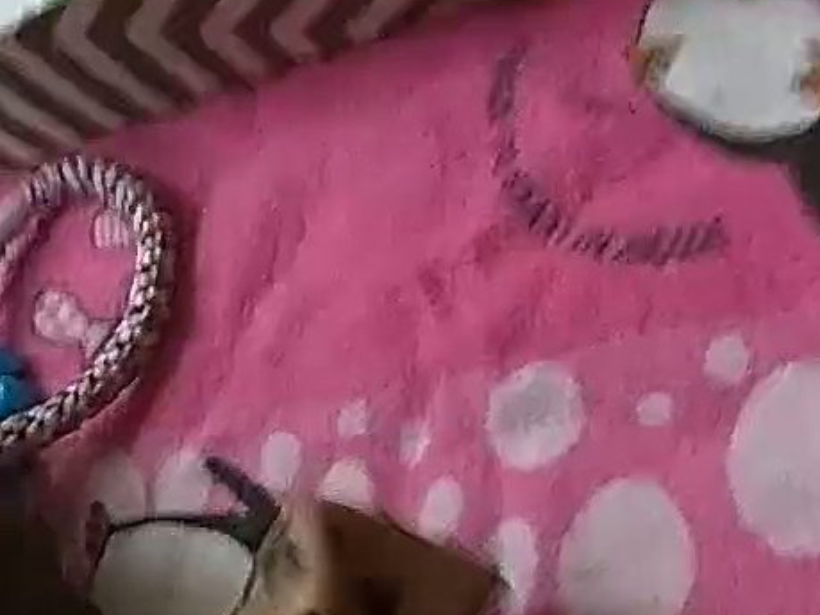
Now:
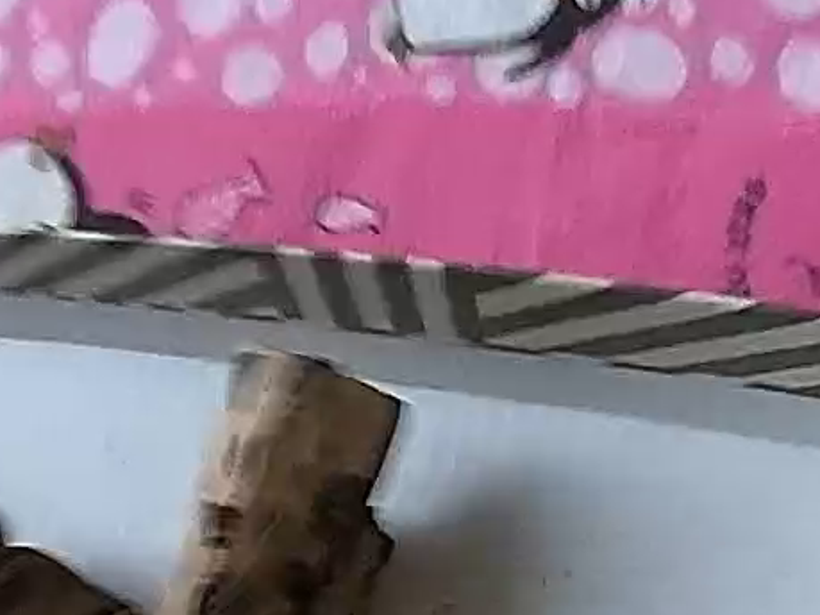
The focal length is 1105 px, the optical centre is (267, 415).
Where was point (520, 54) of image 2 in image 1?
out of view
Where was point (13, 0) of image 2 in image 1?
out of view
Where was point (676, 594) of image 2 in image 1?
out of view
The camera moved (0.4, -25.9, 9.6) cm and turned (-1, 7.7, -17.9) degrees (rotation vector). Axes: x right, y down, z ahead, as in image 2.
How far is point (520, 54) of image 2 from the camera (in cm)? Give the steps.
Match in image 1: out of view, so can't triangulate
Depth by eye ≈ 21.4 cm
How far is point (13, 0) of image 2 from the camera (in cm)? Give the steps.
Match in image 1: out of view, so can't triangulate
Depth by eye ≈ 26.7 cm
